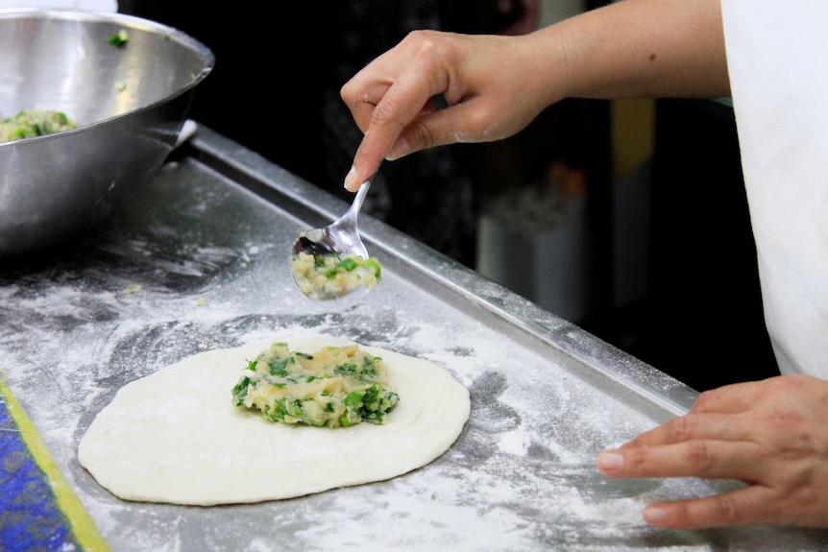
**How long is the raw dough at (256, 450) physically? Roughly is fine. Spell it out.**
nineteen centimetres

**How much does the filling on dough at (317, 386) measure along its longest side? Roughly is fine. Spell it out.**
eight centimetres

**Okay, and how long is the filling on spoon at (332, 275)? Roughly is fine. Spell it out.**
five centimetres

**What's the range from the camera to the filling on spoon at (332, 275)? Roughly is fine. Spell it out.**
seventy-four centimetres

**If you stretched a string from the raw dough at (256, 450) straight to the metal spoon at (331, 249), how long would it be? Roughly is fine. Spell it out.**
fourteen centimetres

